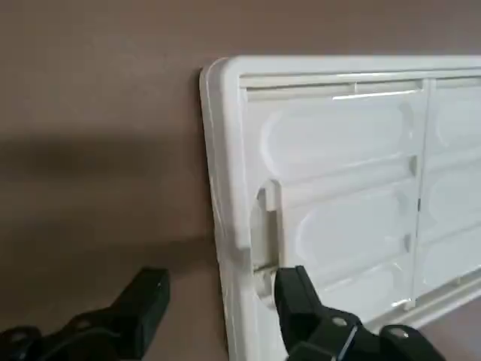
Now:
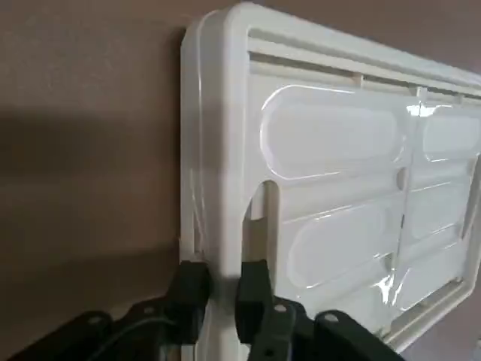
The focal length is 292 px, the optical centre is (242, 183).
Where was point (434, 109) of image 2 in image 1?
[445, 97]
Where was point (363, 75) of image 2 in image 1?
[357, 83]
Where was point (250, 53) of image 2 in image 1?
[246, 87]
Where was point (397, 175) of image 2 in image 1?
[409, 163]
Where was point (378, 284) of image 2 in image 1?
[396, 264]
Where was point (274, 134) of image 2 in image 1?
[274, 144]
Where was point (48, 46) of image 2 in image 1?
[109, 101]
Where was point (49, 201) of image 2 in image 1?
[119, 204]
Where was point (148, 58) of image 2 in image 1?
[175, 96]
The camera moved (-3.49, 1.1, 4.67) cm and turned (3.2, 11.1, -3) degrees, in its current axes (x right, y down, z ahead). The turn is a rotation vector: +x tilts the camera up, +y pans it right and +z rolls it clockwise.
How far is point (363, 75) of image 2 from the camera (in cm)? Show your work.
In image 1: (357, 83)
Lens distortion: small
Without the rotation = (357, 83) rotated by (-3.2, -11.1, 3) degrees = (298, 110)
Parallax in x = 298 − 363 = -65 px
Pixels from centre = 298 − 242 = 56 px
Depth = (focal length × move right − pixels from centre × move ahead) ÷ parallax = (292 × (-3.49) − 56 × 4.67) ÷ (-65) = (-1019.08 − 261.52) ÷ (-65) = -1280.6 ÷ (-65) = 19.7 cm
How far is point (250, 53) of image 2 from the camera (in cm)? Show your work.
In image 1: (246, 87)
Lens distortion: small
Without the rotation = (246, 87) rotated by (-3.2, -11.1, 3) degrees = (194, 102)
Parallax in x = 194 − 250 = -56 px
Pixels from centre = 194 − 242 = -48 px
Depth = (focal length × move right − pixels from centre × move ahead) ÷ parallax = (292 × (-3.49) − (-48) × 4.67) ÷ (-56) = (-1019.08 − (-224.16)) ÷ (-56) = -794.92 ÷ (-56) = 14.2 cm
